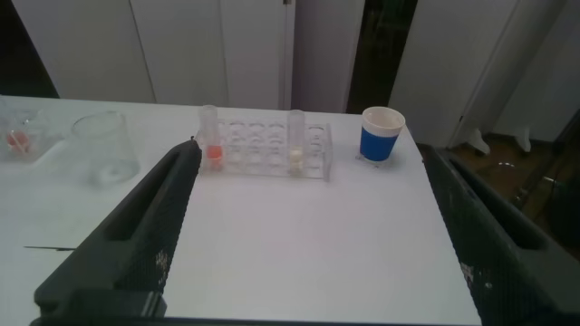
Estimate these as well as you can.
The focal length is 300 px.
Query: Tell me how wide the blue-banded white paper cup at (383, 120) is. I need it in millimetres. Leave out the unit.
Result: 62
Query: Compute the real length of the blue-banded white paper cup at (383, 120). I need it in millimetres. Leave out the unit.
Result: 103
